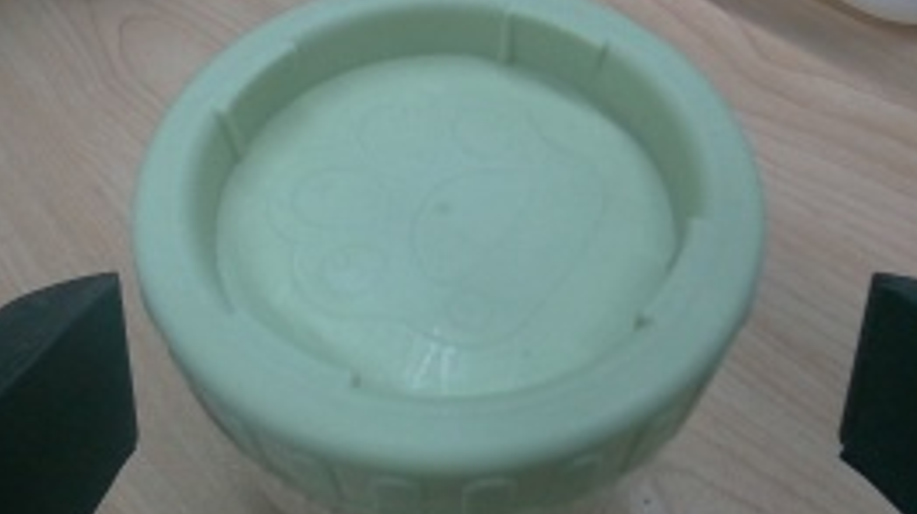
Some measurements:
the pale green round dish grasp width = 7.6 cm.
